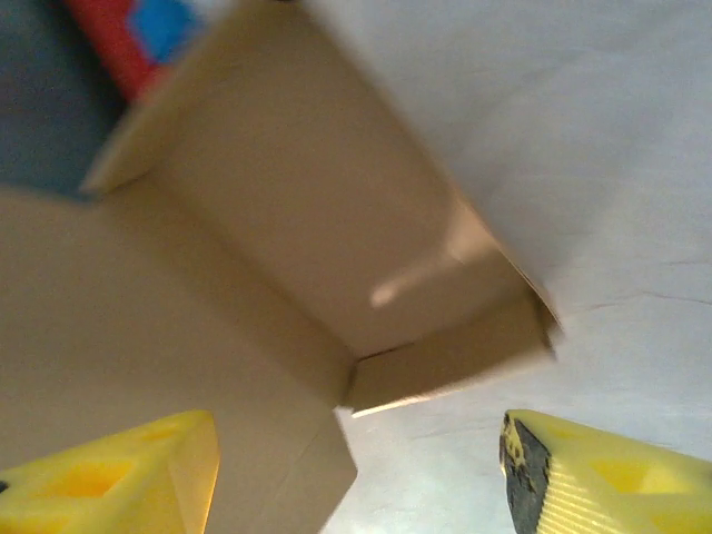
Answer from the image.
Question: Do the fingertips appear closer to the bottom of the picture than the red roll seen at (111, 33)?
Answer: yes

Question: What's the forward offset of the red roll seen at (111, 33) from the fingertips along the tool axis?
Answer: about 29.3 centimeters

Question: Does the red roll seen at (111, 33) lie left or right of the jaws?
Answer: left

